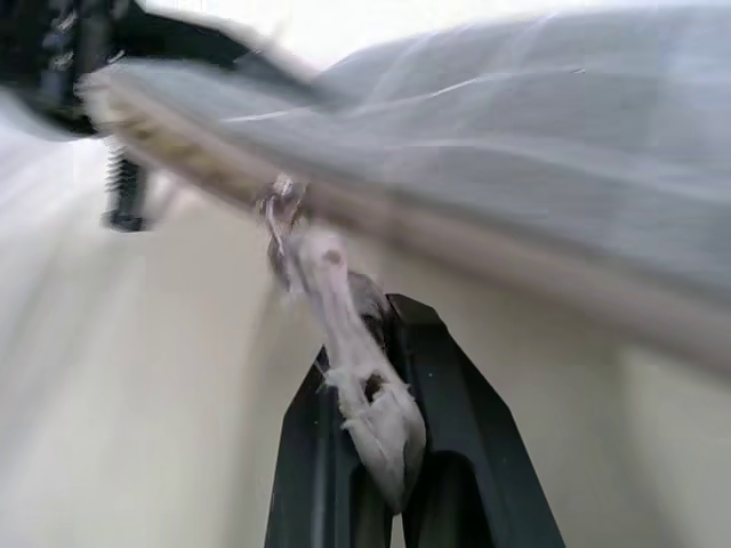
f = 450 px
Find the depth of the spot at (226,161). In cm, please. 9.3 centimeters
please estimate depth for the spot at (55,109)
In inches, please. 5.1 inches
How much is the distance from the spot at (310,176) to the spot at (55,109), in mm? 94 millimeters
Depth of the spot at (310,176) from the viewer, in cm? 8.9 centimeters
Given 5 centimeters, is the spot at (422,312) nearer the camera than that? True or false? false
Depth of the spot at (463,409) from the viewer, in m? 0.063 meters
